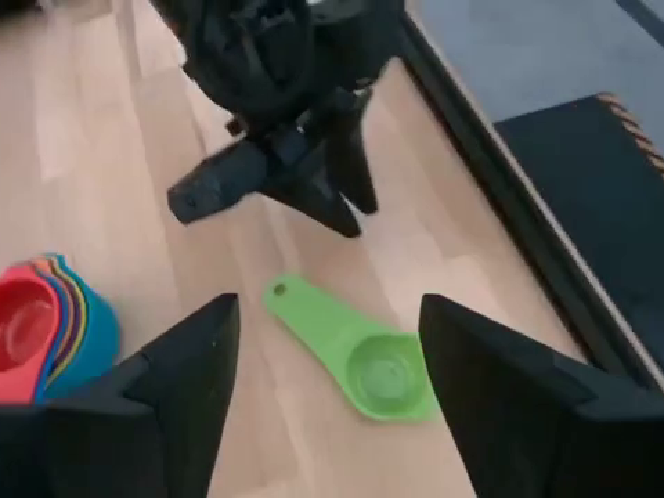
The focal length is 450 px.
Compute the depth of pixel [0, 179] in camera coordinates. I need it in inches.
14.5 inches
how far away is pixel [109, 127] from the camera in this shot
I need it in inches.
15.4 inches
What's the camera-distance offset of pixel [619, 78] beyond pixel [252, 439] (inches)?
46.2 inches
